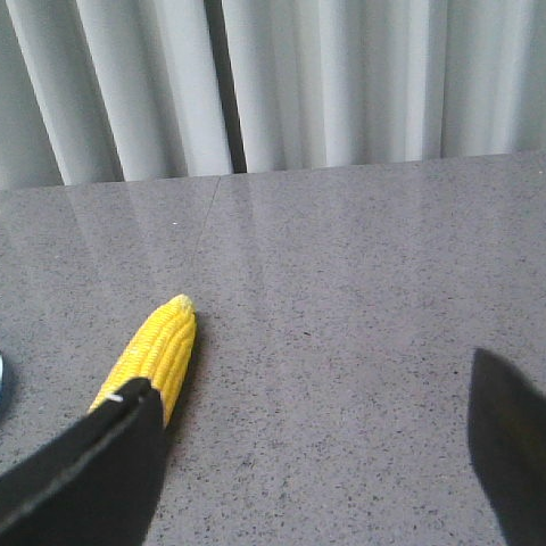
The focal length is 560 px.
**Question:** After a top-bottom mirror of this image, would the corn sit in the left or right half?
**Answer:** left

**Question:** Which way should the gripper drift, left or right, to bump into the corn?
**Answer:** left

